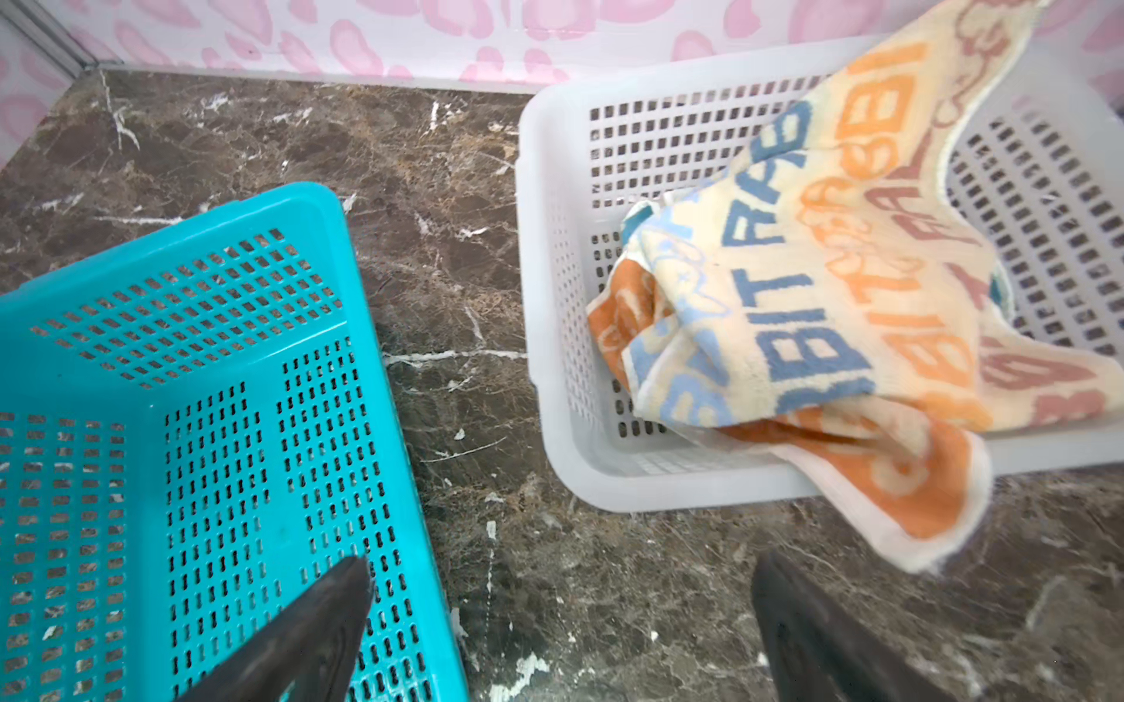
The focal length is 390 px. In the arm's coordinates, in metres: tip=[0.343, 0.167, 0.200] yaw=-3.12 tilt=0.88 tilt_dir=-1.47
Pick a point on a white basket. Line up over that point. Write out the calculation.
White basket: pixel (548, 375)
Spot straight below the gripper: (583, 549)
Offset right in the image ≈ -0.011 m
Offset up in the image ≈ 0.079 m
Image right, in the arm's axes = (cos(yaw), sin(yaw)) = (cos(-3.12), sin(-3.12)) = (-1.000, -0.022)
Image up, in the arm's axes = (-sin(yaw), cos(yaw)) = (0.022, -1.000)
Move = offset right × image right + offset up × image up = -0.011 × (-1.000, -0.022) + 0.079 × (0.022, -1.000) = (0.013, -0.079) m
New position = tip + move = (0.343, 0.167) + (0.013, -0.079) = (0.356, 0.088) m
Length of the move = √(0.013² + (-0.079)²) = 0.080 m
Already lined up (within 0.02 m)? 0.080 ≥ 0.02, so no
